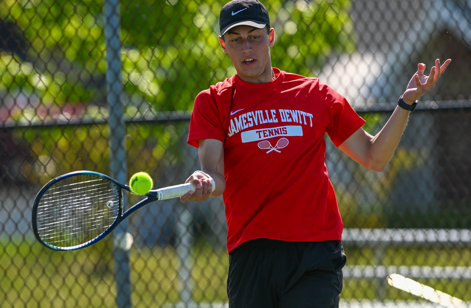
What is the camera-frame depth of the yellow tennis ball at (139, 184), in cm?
1163.1
